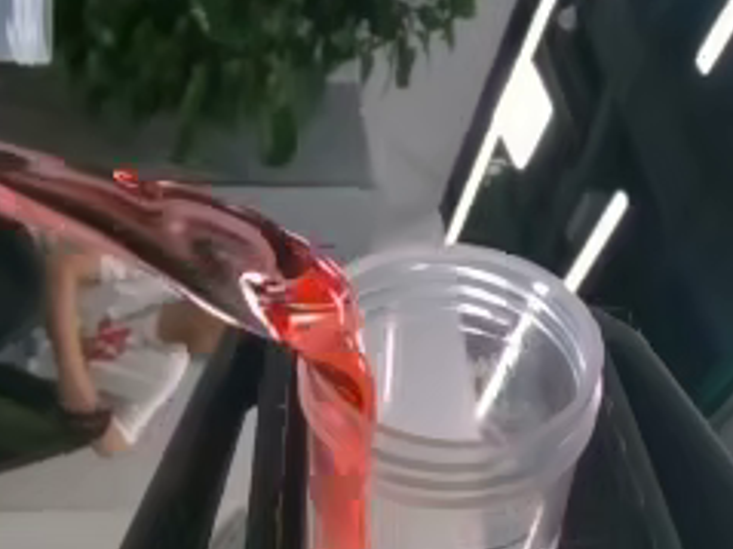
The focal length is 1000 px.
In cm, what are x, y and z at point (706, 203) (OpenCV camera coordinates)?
(135.1, -27.2, 401.3)

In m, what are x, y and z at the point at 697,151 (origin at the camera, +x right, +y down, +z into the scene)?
(1.311, -0.477, 4.021)

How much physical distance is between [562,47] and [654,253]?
1.03 m

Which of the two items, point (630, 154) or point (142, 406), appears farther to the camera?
point (630, 154)

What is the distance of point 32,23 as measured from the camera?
27.8 centimetres

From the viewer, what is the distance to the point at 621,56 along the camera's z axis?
432.9 centimetres

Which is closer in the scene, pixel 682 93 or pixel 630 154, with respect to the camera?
pixel 682 93

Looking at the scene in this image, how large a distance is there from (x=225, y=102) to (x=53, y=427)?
3.643 feet

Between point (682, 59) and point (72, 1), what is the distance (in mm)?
2395

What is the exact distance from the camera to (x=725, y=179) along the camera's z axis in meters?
3.91

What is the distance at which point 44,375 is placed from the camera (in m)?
2.36

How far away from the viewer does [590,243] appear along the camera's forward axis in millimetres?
4700

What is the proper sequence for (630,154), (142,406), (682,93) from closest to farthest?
(142,406), (682,93), (630,154)

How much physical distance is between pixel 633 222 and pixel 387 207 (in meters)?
1.11

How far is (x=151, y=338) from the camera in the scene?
7.923 feet

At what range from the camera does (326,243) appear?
141.73 inches

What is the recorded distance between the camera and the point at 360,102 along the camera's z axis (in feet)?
12.23

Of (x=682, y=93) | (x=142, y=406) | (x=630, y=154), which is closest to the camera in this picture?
(x=142, y=406)

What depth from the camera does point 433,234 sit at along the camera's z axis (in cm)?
423.6

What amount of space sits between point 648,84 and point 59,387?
2.85m

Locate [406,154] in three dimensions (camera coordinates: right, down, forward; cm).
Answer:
(16.0, -47.2, 408.4)

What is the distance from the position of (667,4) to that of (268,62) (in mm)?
1945
